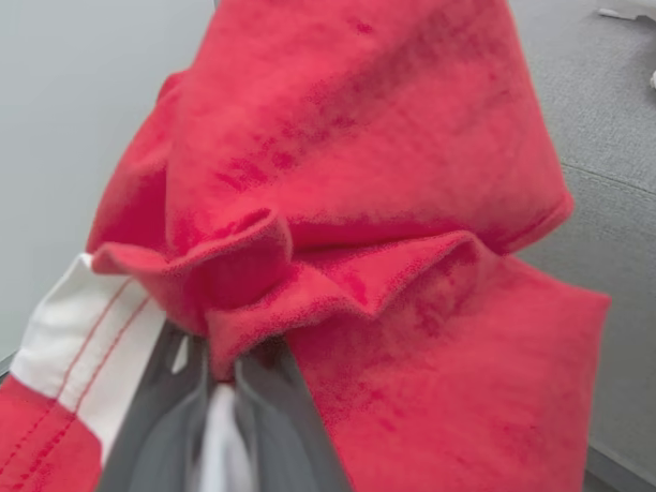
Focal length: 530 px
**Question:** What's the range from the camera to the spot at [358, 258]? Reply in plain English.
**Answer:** Depth: 103 mm.

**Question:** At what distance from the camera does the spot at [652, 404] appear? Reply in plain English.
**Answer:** That's 412 mm.

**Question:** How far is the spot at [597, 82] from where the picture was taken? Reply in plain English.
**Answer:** I'd say 450 mm.

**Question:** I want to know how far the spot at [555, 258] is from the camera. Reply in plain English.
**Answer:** It's about 414 mm away.

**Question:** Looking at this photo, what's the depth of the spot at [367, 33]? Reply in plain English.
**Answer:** Roughly 100 mm from the viewpoint.

